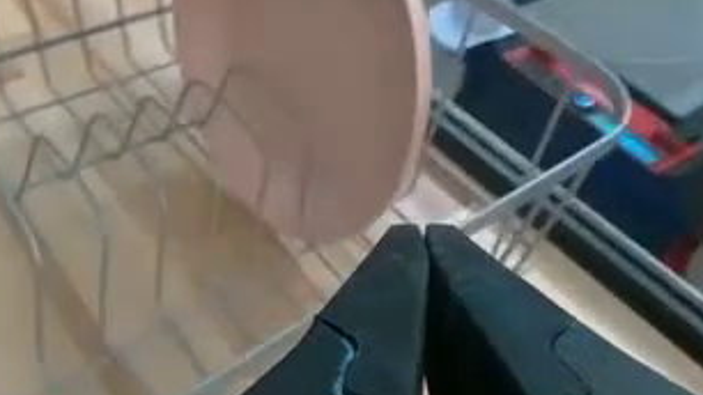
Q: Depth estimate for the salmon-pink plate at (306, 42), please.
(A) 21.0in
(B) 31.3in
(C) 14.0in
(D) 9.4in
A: (C)
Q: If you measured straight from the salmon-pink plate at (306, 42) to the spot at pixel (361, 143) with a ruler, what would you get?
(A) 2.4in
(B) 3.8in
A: (A)
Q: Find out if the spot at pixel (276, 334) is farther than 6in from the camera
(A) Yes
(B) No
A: (A)
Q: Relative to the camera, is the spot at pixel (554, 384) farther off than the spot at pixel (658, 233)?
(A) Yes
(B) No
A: (B)
